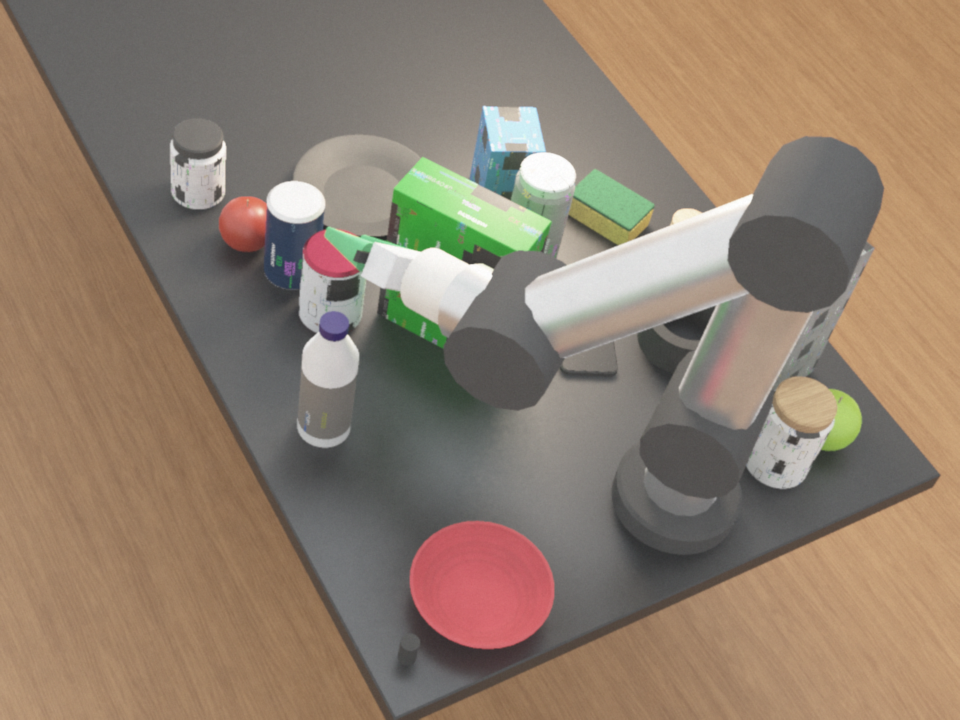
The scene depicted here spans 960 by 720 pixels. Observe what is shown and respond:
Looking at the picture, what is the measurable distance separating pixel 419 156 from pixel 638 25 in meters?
1.413

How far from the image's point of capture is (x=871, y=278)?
2827mm

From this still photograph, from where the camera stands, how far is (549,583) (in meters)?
1.531

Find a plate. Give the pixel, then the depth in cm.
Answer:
(356, 180), 189.5 cm

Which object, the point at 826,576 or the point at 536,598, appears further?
the point at 826,576

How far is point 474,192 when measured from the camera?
1.619 metres

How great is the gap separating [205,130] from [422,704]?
2.427 ft

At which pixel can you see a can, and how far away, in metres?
(329, 283), 1.659 metres

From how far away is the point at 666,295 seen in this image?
52.56 inches

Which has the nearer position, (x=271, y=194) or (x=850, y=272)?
(x=850, y=272)

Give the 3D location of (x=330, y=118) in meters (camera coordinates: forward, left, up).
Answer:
(1.966, 0.197, 0.319)

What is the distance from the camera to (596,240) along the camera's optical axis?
1.894 meters

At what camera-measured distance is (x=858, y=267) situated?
164.3cm

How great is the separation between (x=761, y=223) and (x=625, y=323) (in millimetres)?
173

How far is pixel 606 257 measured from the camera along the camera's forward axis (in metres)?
1.370

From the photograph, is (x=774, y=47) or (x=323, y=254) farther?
(x=774, y=47)

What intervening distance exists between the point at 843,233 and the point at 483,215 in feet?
1.536

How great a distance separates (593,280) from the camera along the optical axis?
136.4cm

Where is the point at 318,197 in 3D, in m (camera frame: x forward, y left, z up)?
(1.702, 0.184, 0.186)
